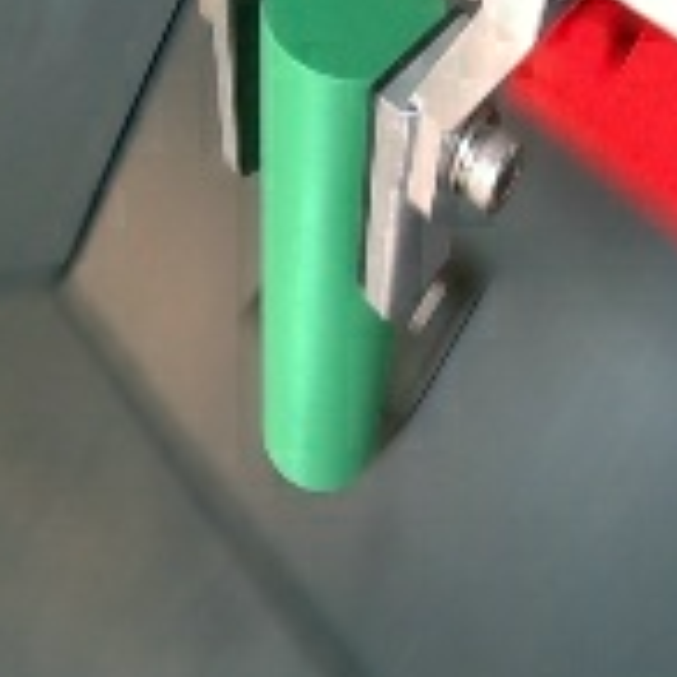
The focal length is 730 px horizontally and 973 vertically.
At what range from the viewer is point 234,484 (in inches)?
21.58

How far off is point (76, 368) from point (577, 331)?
385 mm

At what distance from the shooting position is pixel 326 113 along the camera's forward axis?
117mm

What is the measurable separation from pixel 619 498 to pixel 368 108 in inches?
14.49

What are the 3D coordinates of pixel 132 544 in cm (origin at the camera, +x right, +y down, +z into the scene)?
(-15.3, 11.5, 52.8)

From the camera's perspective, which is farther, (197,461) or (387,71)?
(197,461)

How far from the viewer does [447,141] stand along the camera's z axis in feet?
0.350

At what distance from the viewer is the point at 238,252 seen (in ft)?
1.764

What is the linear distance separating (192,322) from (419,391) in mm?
189

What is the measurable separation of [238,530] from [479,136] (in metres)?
0.463

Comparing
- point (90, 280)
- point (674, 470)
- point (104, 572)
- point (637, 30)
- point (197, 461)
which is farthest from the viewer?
point (90, 280)

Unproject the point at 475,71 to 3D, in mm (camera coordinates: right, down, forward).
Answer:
(20, -29, 106)

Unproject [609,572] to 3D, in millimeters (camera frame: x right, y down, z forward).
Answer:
(161, 104, 437)

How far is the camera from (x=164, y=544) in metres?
0.530

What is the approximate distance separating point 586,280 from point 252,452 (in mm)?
251

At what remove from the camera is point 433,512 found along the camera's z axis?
483 mm

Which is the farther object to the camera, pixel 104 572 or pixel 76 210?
pixel 76 210

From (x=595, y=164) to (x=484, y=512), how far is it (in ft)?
0.571

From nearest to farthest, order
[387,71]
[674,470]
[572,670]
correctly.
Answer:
[387,71]
[674,470]
[572,670]

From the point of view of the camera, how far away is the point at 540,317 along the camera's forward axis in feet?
1.472

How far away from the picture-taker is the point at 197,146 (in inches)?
21.61

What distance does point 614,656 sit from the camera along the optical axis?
1.438 feet

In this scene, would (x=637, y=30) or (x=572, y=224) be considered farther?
(x=572, y=224)
